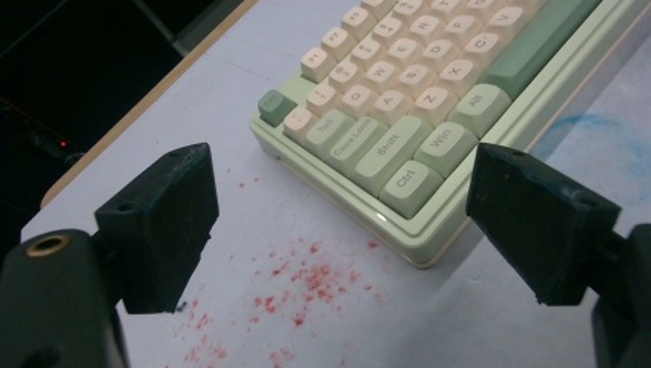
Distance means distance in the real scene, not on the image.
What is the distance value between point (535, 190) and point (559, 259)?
0.017m

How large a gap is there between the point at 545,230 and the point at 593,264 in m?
0.011

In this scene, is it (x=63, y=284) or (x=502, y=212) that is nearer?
(x=63, y=284)

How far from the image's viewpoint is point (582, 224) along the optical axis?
6.9cm

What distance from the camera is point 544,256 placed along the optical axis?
78mm

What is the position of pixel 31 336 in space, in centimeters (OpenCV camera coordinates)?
(-4.2, 2.2, 4.7)

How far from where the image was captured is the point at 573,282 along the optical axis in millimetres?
74

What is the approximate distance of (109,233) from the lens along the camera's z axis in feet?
0.223

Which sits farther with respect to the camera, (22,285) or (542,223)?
(542,223)

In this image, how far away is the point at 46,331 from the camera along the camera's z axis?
0.156 feet

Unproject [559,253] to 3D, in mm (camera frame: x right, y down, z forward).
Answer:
(52, 16, 74)

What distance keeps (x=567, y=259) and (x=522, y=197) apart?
1.8 centimetres

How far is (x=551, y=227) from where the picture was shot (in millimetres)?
75

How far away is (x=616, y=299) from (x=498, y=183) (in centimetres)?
3.8

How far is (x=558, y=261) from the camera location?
0.243 feet

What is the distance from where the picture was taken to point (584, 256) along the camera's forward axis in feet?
0.235
